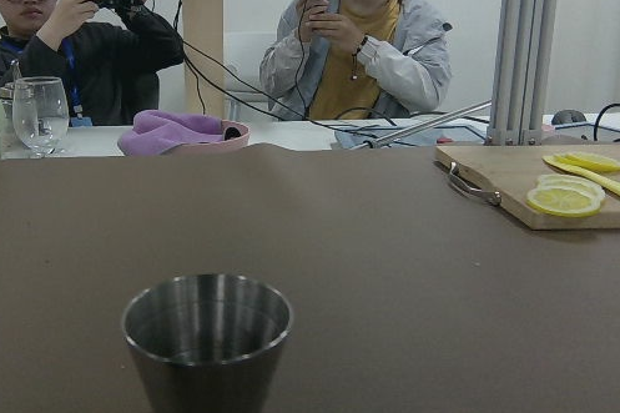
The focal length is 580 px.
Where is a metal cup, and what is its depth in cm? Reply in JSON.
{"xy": [205, 333], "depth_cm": 17.8}
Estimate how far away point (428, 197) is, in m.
0.600
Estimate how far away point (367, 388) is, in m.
0.307
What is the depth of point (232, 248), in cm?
48.2
